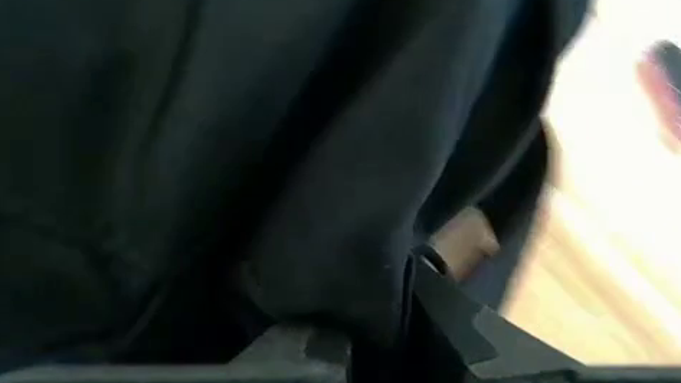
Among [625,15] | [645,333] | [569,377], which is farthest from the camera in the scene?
[625,15]

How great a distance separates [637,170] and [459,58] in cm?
21.7

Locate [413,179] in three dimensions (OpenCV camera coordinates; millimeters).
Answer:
(12, -2, 77)

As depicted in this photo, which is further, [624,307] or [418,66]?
[624,307]

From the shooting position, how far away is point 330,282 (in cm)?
7.2

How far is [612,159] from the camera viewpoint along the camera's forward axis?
24.6cm

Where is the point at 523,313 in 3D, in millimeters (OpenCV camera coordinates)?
(77, 51, 196)

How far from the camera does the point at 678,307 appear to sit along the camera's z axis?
0.705ft

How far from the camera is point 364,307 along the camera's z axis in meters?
0.071

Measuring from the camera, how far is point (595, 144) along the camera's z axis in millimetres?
248

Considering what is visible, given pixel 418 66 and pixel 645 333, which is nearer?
pixel 418 66

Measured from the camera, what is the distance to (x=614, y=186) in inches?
9.36

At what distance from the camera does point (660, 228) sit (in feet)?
0.764

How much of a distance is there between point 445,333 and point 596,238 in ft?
0.618

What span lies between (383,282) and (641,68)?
0.290m

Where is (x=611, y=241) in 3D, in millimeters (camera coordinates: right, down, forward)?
(129, 24, 223)

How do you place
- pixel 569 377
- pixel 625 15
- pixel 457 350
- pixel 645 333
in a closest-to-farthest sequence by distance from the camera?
pixel 569 377 → pixel 457 350 → pixel 645 333 → pixel 625 15

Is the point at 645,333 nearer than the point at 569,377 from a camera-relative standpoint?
No

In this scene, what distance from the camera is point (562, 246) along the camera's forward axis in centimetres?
21.5

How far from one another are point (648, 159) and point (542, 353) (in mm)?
239

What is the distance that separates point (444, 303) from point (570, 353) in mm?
149

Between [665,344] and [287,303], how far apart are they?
0.205 m

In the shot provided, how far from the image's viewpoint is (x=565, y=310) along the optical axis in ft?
0.660
